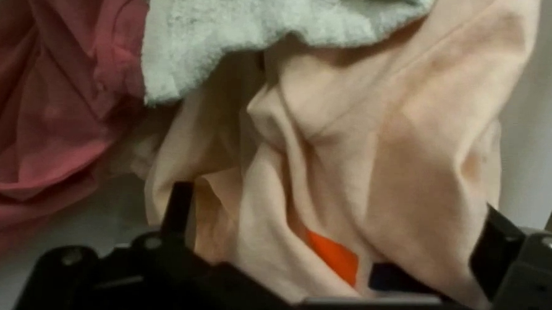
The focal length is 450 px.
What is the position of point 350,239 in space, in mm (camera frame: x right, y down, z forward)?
(21, 25, 137)

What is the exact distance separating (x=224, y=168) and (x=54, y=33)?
8.5 cm

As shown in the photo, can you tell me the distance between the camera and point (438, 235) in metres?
0.127

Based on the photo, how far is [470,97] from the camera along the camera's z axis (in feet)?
0.395

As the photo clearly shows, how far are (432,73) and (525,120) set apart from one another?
57mm

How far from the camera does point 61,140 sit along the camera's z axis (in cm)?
18.8

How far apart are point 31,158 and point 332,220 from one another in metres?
0.134

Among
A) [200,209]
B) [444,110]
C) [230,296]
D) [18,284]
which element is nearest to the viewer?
[230,296]

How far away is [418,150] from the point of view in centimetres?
12.2

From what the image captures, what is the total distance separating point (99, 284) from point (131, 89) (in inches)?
3.18

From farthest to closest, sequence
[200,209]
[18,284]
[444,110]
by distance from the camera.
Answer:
[18,284]
[200,209]
[444,110]

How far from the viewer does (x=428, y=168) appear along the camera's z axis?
0.121 meters

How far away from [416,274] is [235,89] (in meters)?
0.083

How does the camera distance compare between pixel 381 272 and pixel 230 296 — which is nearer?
pixel 230 296

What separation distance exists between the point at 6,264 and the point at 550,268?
0.817 ft

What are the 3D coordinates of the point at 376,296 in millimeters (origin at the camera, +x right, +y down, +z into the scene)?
(29, 42, 139)

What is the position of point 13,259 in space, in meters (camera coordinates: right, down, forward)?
(-0.146, 0.058, 0.242)

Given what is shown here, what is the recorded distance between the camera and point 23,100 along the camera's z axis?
0.183m

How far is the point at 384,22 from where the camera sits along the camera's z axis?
12.7 cm

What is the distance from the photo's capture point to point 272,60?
0.138 m

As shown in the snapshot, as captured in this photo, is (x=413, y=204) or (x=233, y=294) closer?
(x=233, y=294)

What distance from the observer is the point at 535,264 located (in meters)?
0.109

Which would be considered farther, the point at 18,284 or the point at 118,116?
the point at 18,284
